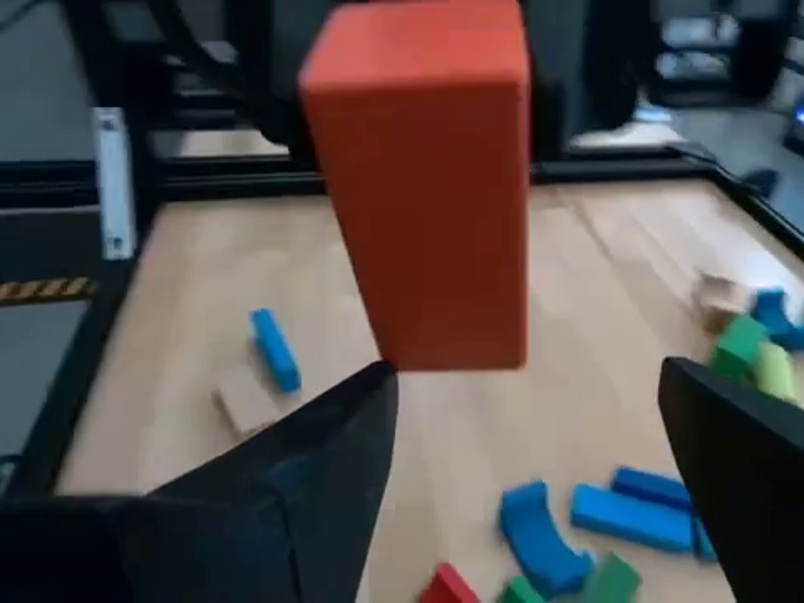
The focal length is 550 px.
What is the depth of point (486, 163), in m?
0.08
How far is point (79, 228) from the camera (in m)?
0.56
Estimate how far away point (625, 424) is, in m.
0.43
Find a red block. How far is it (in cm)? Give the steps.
Position in the image: (421, 176)
Edges: (325, 185), (530, 185)
Size in pixels = 530 - 325 = 205 px
Real size: about 3.0 cm
Distance = focal length * real size / size in pixels = 550 * 3.0 / 205 = 8.0 cm
